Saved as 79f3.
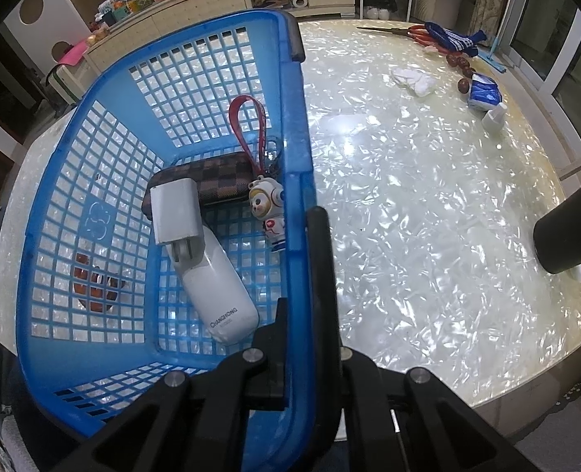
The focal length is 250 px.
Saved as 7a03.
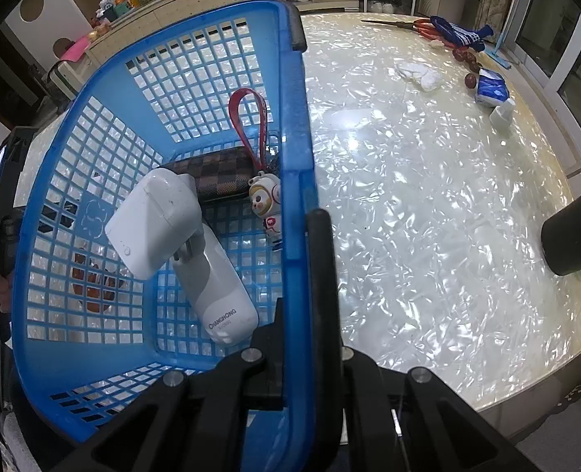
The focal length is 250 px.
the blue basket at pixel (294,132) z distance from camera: 73 mm.
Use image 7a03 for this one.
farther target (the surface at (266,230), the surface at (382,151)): The surface at (382,151).
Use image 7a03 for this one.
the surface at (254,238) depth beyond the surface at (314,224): 146 mm.
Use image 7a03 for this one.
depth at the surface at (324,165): 220 mm.
